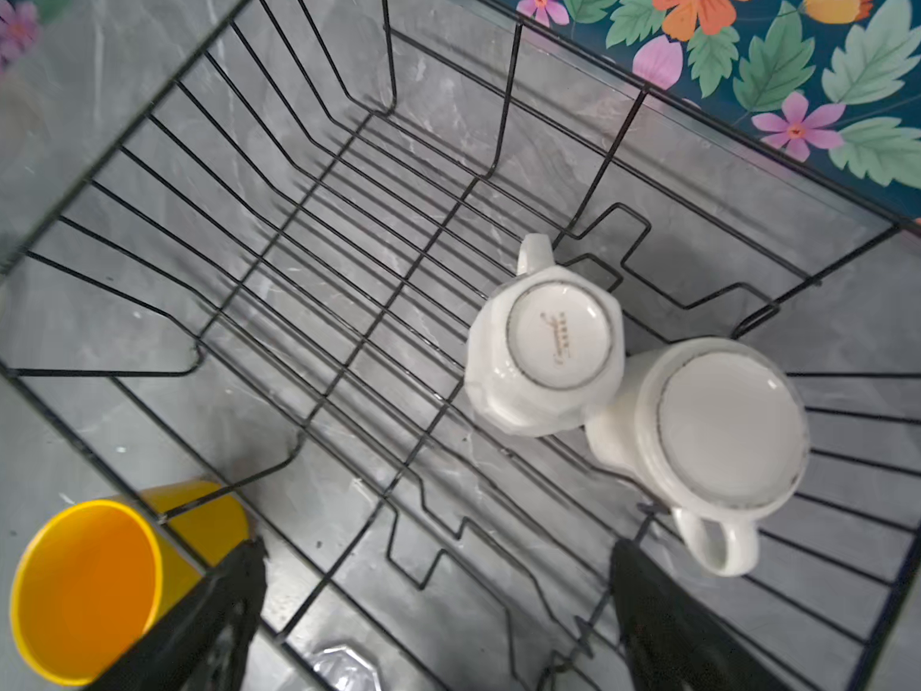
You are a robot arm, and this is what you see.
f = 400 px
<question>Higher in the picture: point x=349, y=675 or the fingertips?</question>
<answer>The fingertips.</answer>
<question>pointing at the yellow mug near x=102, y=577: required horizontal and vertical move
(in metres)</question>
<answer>Left 0.202m, down 0.151m.</answer>
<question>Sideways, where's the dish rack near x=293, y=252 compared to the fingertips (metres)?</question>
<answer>Left 0.116m.</answer>
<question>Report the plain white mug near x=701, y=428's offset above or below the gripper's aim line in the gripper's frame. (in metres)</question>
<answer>Down 0.037m.</answer>
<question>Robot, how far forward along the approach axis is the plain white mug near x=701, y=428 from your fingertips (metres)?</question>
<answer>0.087m.</answer>
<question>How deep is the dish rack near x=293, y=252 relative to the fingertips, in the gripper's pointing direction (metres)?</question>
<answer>0.273m.</answer>
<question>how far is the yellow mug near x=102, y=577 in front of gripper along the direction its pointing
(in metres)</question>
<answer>0.096m.</answer>
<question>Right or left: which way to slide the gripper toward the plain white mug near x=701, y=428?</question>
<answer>Right.</answer>
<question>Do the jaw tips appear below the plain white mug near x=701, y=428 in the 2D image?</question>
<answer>Yes.</answer>
